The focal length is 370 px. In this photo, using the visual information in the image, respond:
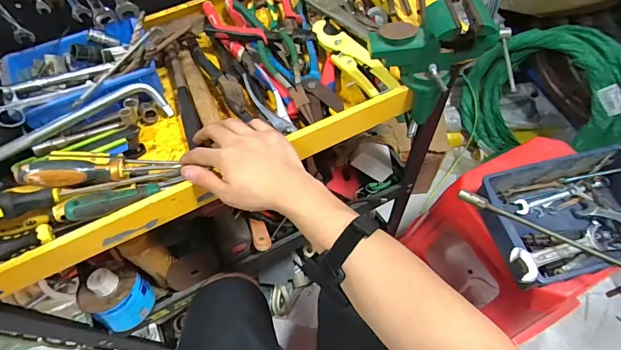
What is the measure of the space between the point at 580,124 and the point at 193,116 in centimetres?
123.4

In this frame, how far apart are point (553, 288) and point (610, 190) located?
0.260m

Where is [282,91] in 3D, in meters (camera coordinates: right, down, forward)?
(-0.040, -0.121, 0.542)

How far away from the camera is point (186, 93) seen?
550 millimetres

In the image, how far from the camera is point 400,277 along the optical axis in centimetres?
33.6

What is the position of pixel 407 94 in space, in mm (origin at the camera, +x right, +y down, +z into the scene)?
(136, -112, 516)

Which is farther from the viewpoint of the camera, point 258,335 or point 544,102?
point 544,102

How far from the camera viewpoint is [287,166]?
0.419 metres

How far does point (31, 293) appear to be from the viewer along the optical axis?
1.110 metres

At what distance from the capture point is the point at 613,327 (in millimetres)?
1086

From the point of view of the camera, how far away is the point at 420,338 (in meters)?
0.322

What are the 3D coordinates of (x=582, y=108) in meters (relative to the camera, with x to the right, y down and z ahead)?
(0.860, -0.210, 1.157)

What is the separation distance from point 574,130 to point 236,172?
1263mm

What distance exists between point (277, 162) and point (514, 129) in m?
1.248

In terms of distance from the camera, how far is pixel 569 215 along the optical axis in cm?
70.9

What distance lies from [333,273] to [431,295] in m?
0.106

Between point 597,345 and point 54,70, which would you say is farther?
point 597,345

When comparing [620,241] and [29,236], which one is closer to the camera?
[29,236]

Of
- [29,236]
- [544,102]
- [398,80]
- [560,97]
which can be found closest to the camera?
[29,236]

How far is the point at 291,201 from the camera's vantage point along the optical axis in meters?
0.403

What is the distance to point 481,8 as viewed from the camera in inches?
16.97

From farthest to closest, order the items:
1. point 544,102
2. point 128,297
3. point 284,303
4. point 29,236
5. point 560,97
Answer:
point 544,102 > point 560,97 > point 284,303 > point 128,297 > point 29,236

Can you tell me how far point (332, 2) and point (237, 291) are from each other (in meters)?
0.497
